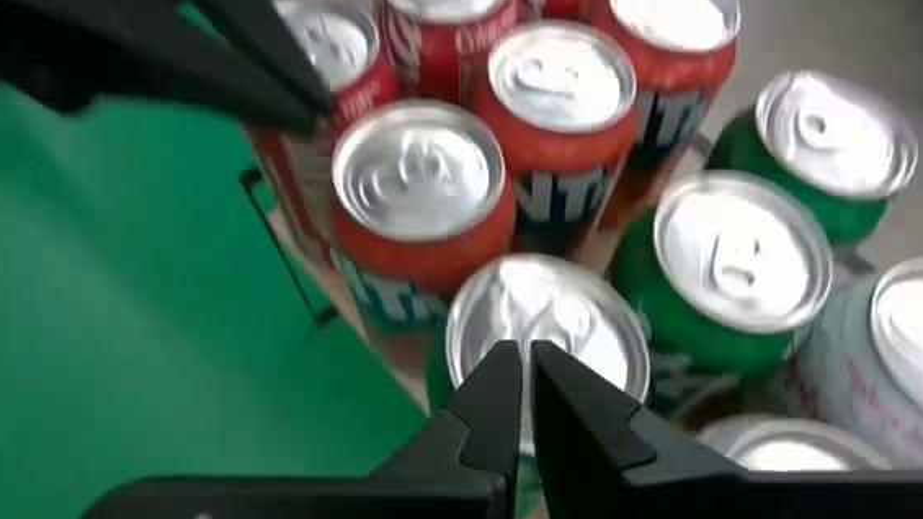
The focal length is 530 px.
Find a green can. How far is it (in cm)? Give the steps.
Pixel: (822, 139)
Opposite edges: (752, 107), (895, 195)
Apparent size = sqrt((895 - 752)**2 + (195 - 107)**2) = 168 px
Real size ~ 5.4 cm
Depth = focal length * real size / apparent size = 530 * 5.4 / 168 = 17.0 cm
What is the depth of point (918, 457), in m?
0.142
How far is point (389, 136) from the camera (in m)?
0.173
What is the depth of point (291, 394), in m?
0.399
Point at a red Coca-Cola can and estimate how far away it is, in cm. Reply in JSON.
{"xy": [445, 25], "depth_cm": 20.1}
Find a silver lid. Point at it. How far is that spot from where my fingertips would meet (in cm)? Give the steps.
Where the fingertips would meet: at (536, 367), depth ~ 10.9 cm
Silver lid: at (419, 167), depth ~ 16.7 cm
Forward = object depth - fingertip depth = 16.7 - 10.9 = 5.8 cm
Right of the fingertips ~ -3.1 cm
Down from the fingertips ~ -5.3 cm
Distance = sqrt(forward**2 + right**2 + down**2) = sqrt(5.8**2 + (-3.1)**2 + (-5.3)**2) = 8.4 cm
